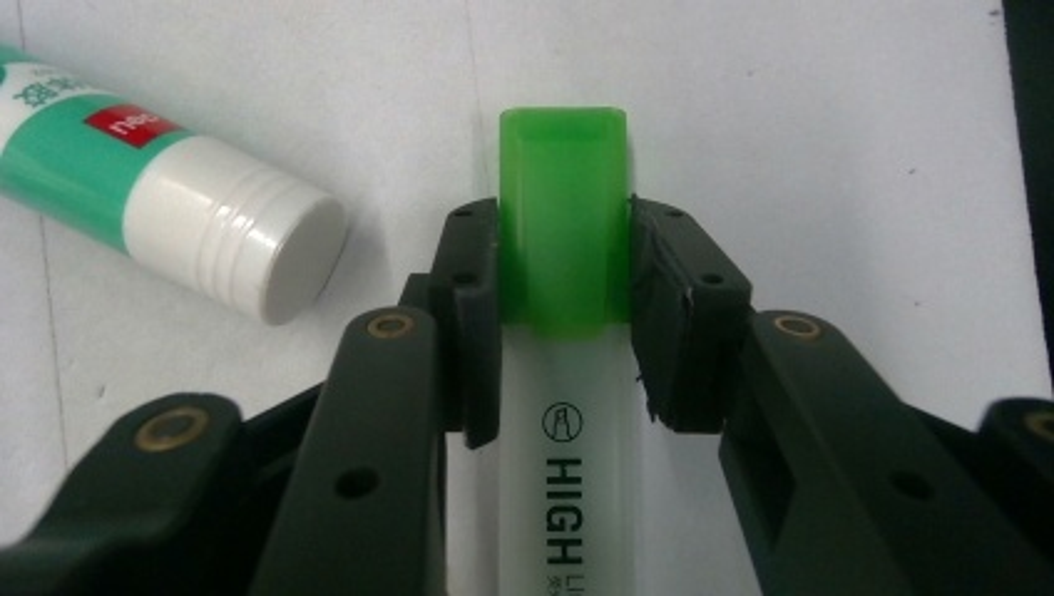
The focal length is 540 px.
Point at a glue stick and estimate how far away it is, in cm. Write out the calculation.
Position in the image: (210, 217)
Opposite edges: (123, 252), (180, 128)
Span in pixels = √((180 − 123)² + (252 − 128)²) = 136 px
True span ≈ 2.3 cm
Depth = focal length × true span / span in pixels = 540 × 2.3 / 136 = 9.1 cm
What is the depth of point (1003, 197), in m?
0.109
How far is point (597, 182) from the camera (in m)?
0.093
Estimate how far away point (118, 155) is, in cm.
8.5
